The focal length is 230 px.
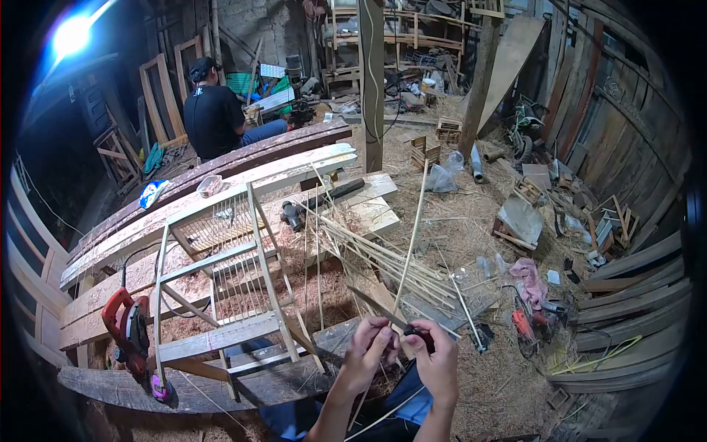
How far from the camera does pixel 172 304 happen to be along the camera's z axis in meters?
0.451

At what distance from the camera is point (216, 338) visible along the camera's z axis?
8.61 inches

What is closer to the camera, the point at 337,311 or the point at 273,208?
the point at 273,208

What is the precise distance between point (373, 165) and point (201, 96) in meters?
1.202

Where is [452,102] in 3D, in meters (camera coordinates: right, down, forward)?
(1.205, -1.499, 2.312)

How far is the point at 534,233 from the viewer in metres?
1.043

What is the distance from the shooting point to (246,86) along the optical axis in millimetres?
2586

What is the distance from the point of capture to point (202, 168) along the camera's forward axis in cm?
82.7

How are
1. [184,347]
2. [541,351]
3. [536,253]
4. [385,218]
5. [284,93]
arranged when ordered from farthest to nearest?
[284,93] → [536,253] → [541,351] → [385,218] → [184,347]

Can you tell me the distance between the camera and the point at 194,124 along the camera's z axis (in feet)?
3.597

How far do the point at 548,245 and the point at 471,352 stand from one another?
1.072 m

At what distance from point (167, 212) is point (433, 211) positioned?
57.08 inches

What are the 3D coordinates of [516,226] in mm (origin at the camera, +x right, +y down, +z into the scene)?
(956, 14, 1083)

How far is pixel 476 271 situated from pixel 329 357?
1.338 feet

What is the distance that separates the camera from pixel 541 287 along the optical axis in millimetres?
976

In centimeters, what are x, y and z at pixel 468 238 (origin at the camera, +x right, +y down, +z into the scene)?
(68.8, 8.8, 124.0)

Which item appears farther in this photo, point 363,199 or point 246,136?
point 246,136

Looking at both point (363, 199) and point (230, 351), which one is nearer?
point (230, 351)

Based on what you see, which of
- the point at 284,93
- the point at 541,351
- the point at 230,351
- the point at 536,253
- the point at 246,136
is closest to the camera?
the point at 230,351

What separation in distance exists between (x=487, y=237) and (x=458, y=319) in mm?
1016

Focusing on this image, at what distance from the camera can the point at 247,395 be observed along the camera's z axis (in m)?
0.327

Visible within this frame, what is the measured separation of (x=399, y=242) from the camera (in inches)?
48.31

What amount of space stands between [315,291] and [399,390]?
22.47 inches
